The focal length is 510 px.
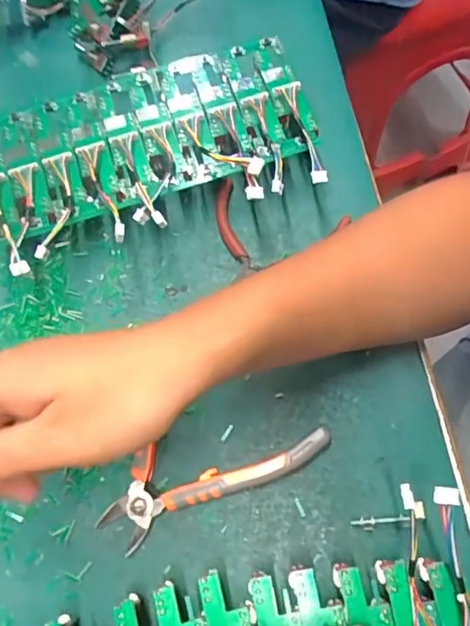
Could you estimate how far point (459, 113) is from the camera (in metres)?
1.194

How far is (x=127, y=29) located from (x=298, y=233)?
23.0 cm

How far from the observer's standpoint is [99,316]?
1.276 ft

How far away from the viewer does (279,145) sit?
1.209ft

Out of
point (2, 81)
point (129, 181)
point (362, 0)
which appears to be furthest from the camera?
point (362, 0)

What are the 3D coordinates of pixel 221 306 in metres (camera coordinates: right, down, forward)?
(-0.007, -0.004, 0.270)

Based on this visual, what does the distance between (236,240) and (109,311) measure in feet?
0.361

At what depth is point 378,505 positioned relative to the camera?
13.33 inches

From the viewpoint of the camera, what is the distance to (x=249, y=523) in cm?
34.2

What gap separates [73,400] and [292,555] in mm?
189

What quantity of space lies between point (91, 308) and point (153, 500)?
145 millimetres

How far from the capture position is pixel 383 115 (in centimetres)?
91.1

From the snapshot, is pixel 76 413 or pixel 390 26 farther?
pixel 390 26

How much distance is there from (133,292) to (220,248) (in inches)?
2.93

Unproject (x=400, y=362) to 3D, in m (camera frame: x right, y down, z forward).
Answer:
(0.116, 0.034, 0.362)

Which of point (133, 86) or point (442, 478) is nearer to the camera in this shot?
point (442, 478)

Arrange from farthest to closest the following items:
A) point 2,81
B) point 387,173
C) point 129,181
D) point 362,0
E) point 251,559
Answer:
point 387,173, point 362,0, point 2,81, point 129,181, point 251,559

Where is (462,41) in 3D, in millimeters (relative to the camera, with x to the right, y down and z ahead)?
(357, -424, 778)

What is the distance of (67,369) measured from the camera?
0.236 metres

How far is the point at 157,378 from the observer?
0.787ft

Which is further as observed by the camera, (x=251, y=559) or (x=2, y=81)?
(x=2, y=81)

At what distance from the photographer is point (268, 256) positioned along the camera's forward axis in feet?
1.289

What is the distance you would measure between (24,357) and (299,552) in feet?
0.697
